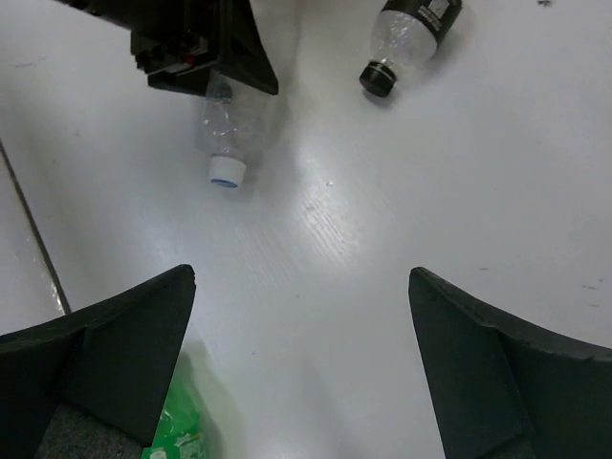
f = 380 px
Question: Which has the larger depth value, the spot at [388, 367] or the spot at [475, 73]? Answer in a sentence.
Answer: From the camera's viewpoint, the farther of the spot at [388, 367] and the spot at [475, 73] is the spot at [475, 73].

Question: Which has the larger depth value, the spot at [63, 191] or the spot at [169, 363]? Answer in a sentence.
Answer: From the camera's viewpoint, the farther of the spot at [63, 191] and the spot at [169, 363] is the spot at [63, 191].

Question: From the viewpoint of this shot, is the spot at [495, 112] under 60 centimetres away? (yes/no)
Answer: yes

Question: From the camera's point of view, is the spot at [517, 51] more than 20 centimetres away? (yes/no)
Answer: yes

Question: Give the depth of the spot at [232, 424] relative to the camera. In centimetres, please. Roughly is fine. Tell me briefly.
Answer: The depth of the spot at [232, 424] is 32 centimetres.

